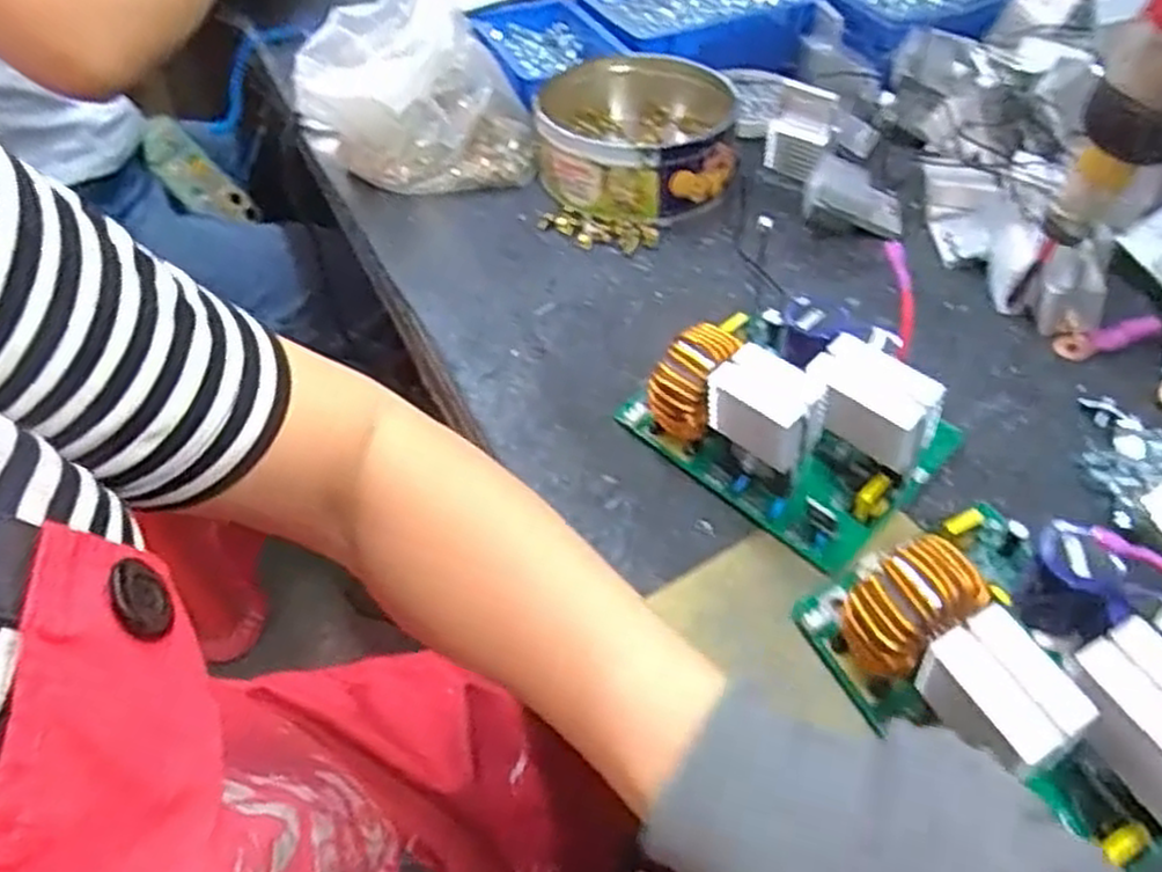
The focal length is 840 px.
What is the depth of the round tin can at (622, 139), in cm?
63.8
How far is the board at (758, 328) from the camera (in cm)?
43.1
